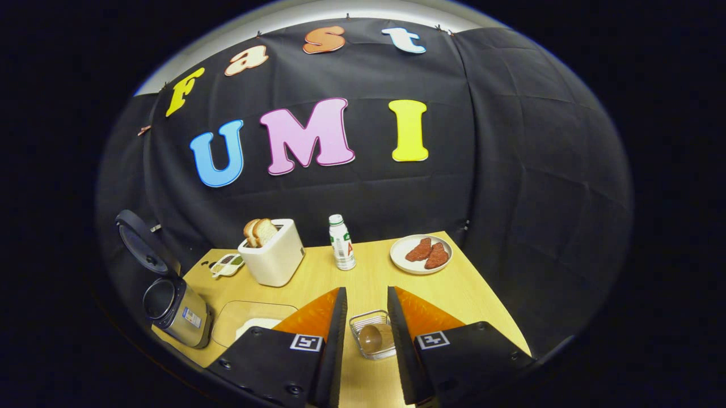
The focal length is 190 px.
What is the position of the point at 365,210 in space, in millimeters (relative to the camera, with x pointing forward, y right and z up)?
(798, 0, -3)

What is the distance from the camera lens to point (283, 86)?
539 millimetres

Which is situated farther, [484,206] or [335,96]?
[484,206]

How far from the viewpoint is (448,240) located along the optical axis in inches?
24.89

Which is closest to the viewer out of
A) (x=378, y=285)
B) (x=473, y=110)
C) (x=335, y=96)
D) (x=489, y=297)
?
(x=489, y=297)

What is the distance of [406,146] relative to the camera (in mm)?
725

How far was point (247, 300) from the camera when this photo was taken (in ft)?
1.338

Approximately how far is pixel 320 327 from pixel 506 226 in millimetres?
899

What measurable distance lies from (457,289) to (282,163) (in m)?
0.795

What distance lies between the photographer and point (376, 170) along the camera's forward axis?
2.435 ft

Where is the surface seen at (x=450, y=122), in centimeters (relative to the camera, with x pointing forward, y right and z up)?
(70.5, 40.1, 47.3)

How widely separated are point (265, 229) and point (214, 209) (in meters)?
0.449

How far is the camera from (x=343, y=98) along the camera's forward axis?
61.3cm

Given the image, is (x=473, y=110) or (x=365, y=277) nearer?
(x=365, y=277)

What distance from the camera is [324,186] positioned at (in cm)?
73.4

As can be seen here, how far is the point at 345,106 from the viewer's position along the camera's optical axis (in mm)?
628

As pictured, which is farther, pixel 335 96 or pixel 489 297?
pixel 335 96

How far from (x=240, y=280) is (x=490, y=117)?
52.44 inches

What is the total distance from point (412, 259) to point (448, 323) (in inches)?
19.68

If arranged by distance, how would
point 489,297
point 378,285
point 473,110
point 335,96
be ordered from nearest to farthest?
point 489,297, point 378,285, point 335,96, point 473,110

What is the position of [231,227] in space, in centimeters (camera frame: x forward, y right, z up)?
(70.3, -64.7, -9.7)

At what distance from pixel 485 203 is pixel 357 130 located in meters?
0.718

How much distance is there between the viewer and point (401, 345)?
6.6 cm
